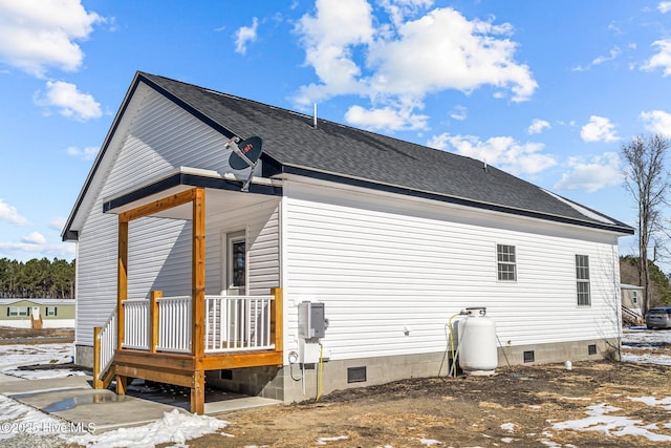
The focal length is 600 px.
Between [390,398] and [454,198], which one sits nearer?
[390,398]

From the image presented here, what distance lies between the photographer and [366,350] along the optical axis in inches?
421

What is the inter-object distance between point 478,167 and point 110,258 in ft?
35.6

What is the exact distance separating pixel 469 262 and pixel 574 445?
663 centimetres

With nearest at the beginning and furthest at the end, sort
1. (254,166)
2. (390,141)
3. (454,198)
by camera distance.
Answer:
(254,166) < (454,198) < (390,141)

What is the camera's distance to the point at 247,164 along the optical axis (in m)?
9.22

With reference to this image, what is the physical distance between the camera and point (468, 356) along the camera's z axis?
12.0 meters

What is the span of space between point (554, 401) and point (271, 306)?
4705 mm

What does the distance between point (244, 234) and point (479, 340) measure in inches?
201

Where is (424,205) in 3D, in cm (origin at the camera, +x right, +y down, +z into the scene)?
(179, -38, 1211)

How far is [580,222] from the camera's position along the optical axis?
1586 centimetres

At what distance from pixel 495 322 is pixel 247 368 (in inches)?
225

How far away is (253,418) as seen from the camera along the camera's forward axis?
823 cm

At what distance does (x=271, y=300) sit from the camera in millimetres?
9453

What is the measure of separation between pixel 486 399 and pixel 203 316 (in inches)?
183

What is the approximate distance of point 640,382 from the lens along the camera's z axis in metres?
11.7

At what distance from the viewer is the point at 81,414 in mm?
8336

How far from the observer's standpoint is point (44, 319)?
53.1m

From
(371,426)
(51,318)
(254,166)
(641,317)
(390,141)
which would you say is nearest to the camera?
(371,426)

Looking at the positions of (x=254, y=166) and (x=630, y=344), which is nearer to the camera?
(x=254, y=166)

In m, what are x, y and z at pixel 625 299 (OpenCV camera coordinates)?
(23.24, 6.05, 48.16)

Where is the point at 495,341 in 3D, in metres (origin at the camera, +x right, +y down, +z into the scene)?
(3.24, 2.38, 12.16)

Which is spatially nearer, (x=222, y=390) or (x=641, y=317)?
(x=222, y=390)
